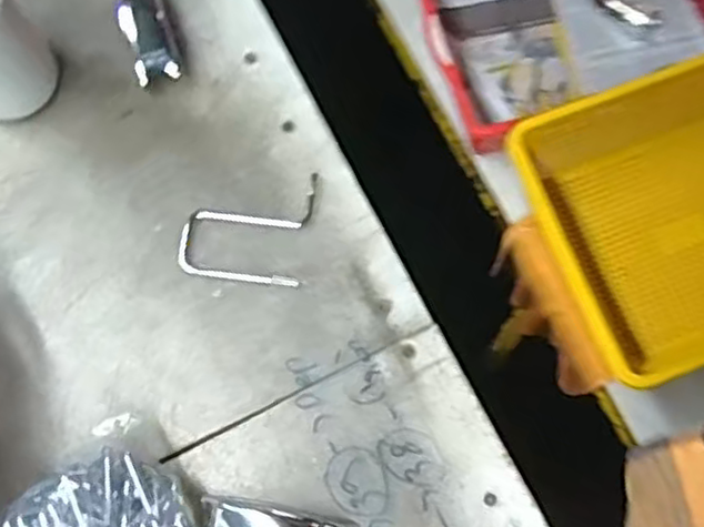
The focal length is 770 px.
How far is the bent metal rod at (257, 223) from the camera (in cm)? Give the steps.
Edge pixels: (184, 223), (310, 223)
Physical span ≈ 9.0 cm
Span in the image = 310 - 184 = 126 px
Depth = focal length × physical span / span in the image = 770 × 9.0 / 126 = 55.0 cm
